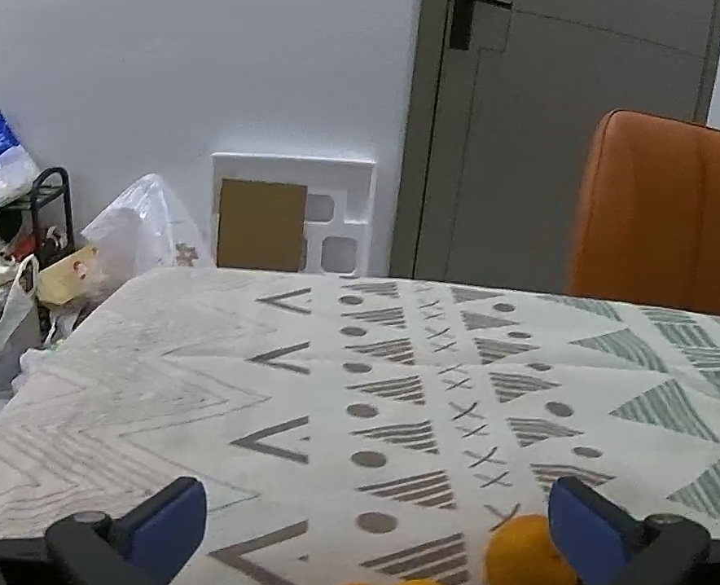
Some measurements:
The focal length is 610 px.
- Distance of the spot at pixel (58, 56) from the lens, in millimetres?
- approximately 1539 millimetres
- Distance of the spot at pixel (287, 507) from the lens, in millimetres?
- approximately 270 millimetres
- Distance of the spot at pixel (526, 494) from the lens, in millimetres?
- approximately 285 millimetres
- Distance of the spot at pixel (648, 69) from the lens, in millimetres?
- approximately 1519 millimetres
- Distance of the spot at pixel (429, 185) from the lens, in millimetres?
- approximately 1693 millimetres
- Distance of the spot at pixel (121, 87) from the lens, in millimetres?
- approximately 1584 millimetres
